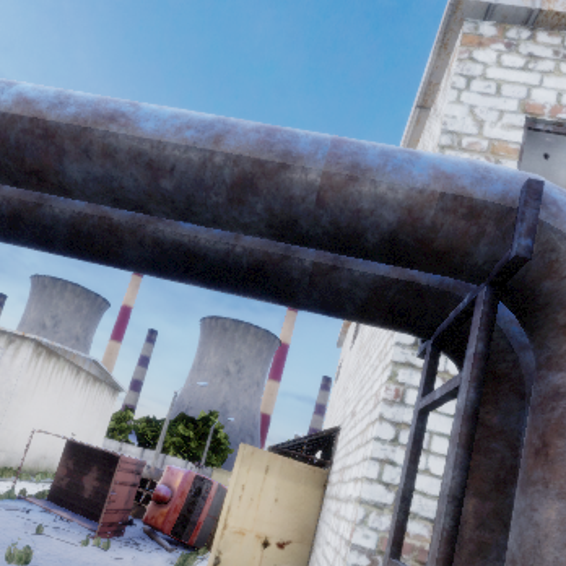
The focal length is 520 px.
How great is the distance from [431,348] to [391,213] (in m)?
1.32

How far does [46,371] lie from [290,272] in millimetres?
31865

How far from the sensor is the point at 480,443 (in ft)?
10.7

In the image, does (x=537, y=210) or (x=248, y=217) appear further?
(x=248, y=217)

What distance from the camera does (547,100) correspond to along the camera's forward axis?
8.31m

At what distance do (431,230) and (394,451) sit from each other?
176 inches

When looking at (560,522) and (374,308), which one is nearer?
(560,522)

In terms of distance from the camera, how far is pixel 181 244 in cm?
371

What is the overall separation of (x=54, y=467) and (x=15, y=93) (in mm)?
37507

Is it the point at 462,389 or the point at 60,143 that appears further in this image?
the point at 60,143

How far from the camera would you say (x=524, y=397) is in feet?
10.7

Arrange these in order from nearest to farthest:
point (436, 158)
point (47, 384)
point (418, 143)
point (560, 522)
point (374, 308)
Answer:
point (560, 522), point (436, 158), point (374, 308), point (418, 143), point (47, 384)

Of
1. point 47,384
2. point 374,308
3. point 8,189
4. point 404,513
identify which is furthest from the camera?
point 47,384

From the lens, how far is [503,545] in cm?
292

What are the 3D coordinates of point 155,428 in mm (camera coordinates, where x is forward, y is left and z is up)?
(61024, 15855, -18057)

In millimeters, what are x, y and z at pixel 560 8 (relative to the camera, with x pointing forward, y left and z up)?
(8544, -3886, 3793)

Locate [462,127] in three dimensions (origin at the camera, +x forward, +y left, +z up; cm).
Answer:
(816, -251, 213)

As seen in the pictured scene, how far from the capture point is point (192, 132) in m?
2.77

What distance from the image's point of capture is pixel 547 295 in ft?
8.34

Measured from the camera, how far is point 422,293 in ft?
11.6

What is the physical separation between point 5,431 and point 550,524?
3165cm

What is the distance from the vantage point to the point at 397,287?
3558mm

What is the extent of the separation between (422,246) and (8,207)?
299cm
